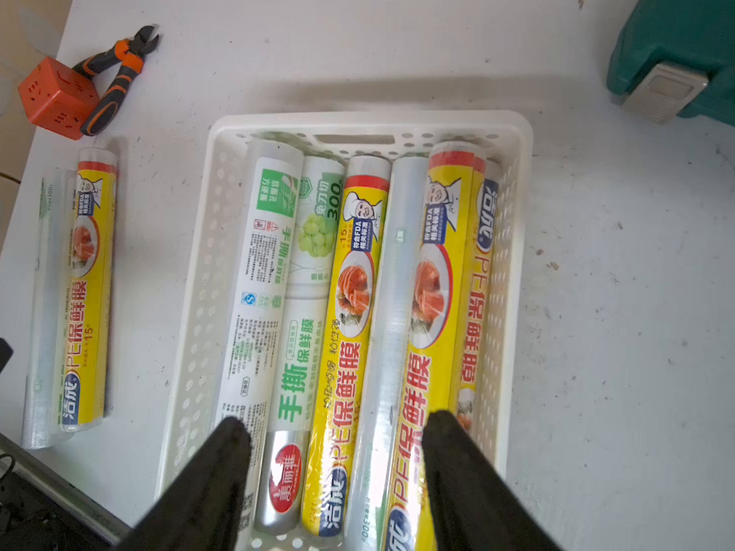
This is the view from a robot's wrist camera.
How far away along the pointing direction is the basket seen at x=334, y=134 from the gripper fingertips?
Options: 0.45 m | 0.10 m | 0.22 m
0.22 m
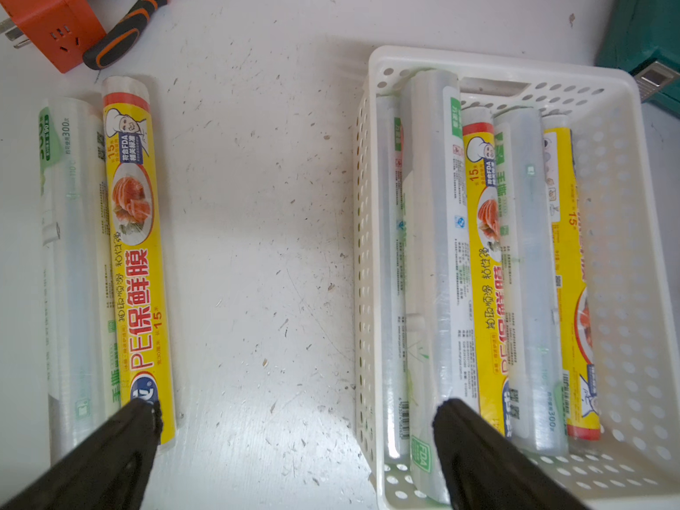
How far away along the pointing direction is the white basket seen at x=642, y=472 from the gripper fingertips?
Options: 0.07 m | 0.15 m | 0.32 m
0.07 m
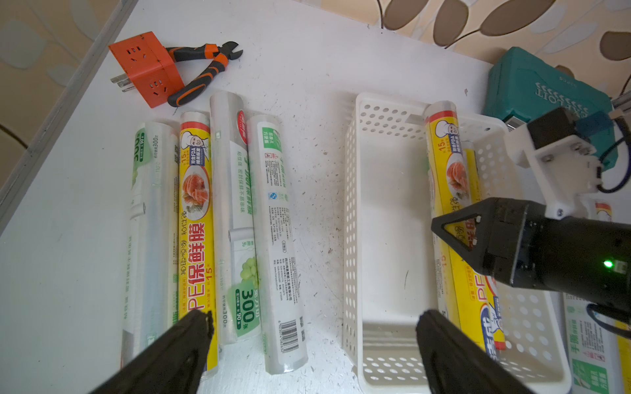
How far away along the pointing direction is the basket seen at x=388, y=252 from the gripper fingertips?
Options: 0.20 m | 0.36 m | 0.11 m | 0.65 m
0.20 m
